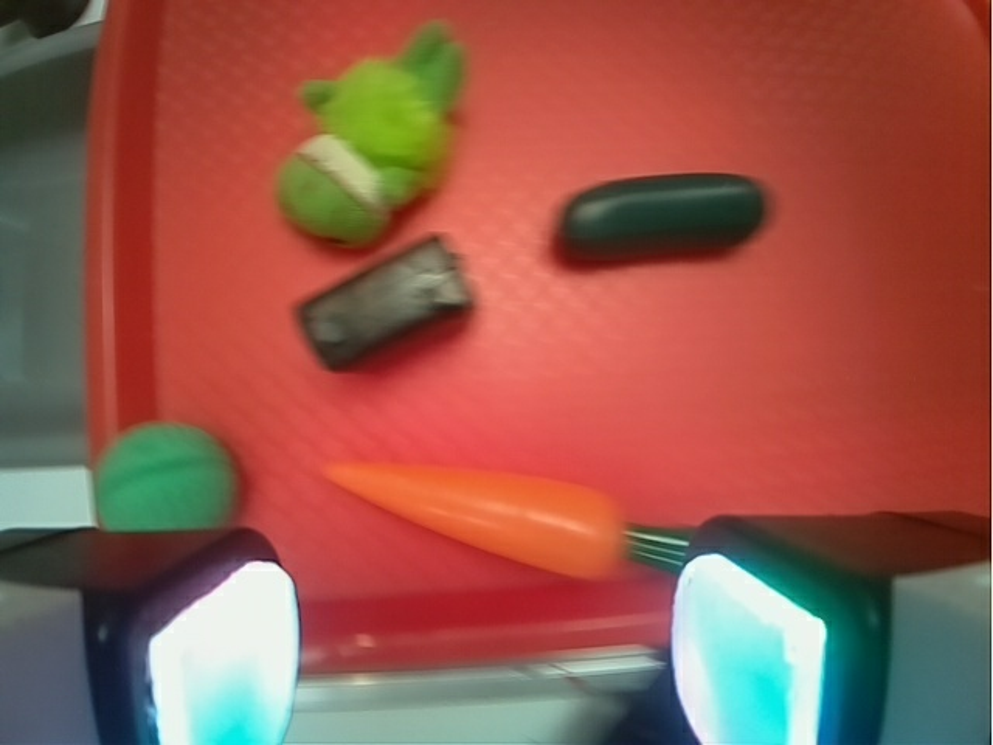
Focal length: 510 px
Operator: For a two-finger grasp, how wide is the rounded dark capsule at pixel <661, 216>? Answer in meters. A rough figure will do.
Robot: 0.03 m.
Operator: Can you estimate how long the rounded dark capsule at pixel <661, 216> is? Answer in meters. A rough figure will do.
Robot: 0.07 m.
